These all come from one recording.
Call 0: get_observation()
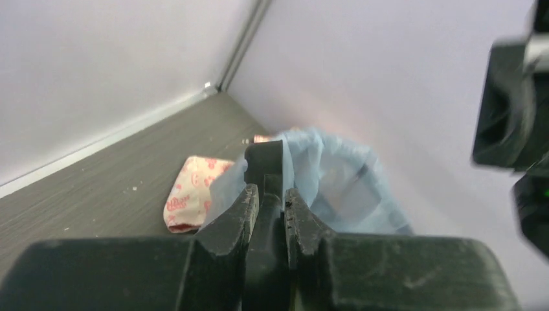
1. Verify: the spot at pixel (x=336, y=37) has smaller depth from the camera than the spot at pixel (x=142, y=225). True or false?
False
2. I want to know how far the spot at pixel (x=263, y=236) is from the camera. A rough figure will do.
9 centimeters
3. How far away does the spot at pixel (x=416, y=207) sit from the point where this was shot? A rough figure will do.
74 centimeters
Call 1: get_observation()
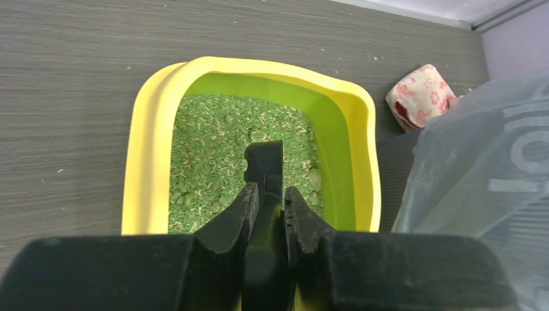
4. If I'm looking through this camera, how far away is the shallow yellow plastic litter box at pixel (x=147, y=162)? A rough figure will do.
23 centimeters
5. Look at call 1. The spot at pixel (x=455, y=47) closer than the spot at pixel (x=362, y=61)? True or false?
False
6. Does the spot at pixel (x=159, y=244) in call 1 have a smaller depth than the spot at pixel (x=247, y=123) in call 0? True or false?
True
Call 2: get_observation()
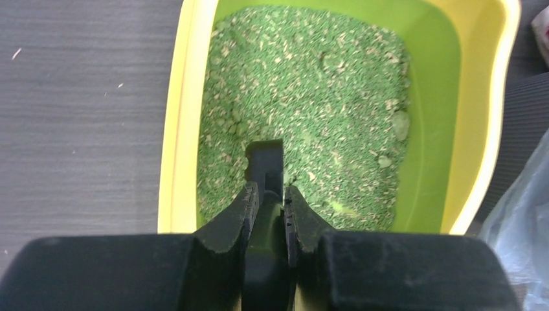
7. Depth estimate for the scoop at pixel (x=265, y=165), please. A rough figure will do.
18 centimeters
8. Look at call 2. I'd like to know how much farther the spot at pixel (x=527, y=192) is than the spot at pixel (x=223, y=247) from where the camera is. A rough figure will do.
18 centimeters
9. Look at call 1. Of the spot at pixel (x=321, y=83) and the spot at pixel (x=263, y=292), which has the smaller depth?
The spot at pixel (x=263, y=292)
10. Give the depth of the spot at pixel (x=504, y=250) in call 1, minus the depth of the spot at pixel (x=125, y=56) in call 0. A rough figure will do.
-20 centimeters
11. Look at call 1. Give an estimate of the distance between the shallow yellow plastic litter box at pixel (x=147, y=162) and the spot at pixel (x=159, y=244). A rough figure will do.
22 centimeters
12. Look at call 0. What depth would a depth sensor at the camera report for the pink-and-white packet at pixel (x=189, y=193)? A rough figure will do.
56 centimeters
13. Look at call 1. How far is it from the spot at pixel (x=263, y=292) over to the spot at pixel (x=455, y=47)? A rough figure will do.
80 centimeters
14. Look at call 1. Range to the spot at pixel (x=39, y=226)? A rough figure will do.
30 centimeters
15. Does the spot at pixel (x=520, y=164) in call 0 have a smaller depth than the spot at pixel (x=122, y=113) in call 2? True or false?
True
